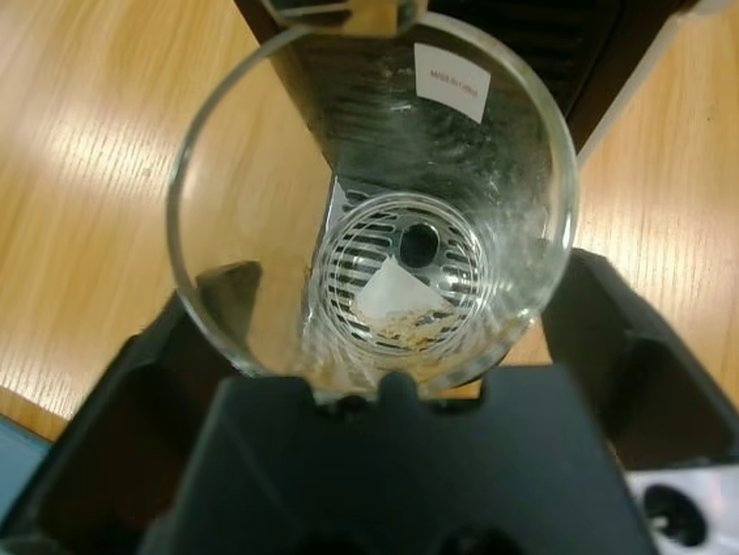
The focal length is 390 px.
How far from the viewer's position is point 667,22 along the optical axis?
6.5 centimetres

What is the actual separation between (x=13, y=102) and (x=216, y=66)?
0.130 m

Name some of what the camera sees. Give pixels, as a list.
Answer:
- small clear glass tumbler [374, 203]

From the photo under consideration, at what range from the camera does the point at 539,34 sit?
7.4cm

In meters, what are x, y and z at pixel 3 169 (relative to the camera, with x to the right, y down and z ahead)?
(-0.206, -0.061, 0.229)

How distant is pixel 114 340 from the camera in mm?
193

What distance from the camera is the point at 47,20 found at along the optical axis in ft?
0.823

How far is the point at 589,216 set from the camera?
16.7cm

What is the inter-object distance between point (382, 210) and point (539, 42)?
0.083m

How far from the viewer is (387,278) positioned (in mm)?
150

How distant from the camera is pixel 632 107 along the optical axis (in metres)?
0.174

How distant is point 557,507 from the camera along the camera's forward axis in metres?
0.040

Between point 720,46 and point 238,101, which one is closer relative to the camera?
point 238,101

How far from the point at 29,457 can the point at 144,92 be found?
19.2 centimetres

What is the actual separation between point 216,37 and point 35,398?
208mm

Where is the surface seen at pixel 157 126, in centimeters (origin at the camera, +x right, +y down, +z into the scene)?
(-11.2, -8.0, 21.7)

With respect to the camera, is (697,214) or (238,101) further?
(697,214)

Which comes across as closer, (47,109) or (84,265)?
(84,265)
